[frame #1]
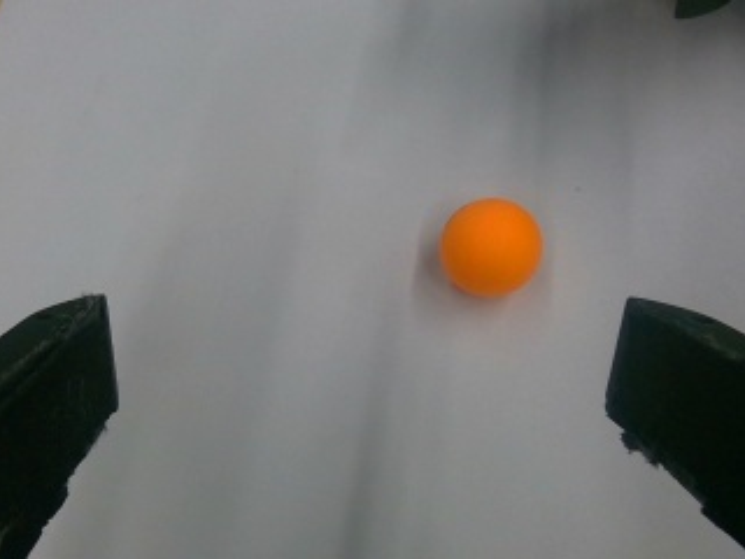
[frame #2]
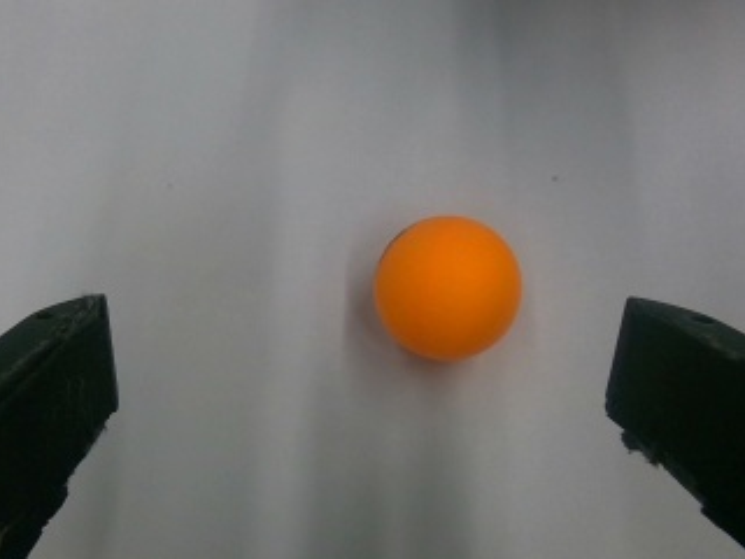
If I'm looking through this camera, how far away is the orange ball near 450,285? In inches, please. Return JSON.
{"value_in": 5.0}
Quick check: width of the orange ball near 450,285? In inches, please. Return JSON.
{"value_in": 1.5}
